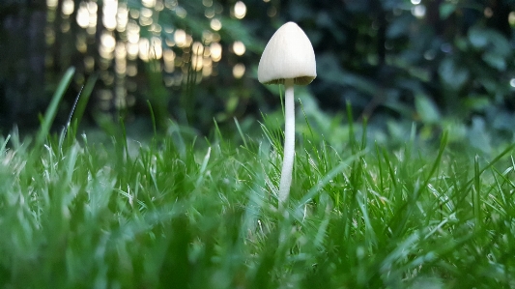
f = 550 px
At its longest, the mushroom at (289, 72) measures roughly 7.3cm.
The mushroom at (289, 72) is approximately 2.1cm in width.
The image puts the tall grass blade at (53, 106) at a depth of 20.2cm.
